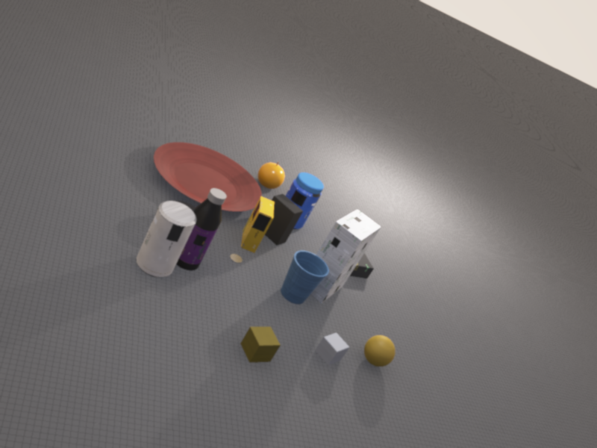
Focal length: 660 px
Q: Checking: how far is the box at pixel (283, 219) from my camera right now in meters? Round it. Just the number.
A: 1.4
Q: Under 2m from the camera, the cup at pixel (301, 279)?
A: Yes.
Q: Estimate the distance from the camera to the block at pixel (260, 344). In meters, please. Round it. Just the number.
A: 1.0
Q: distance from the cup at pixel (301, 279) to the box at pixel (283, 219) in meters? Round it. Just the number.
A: 0.2
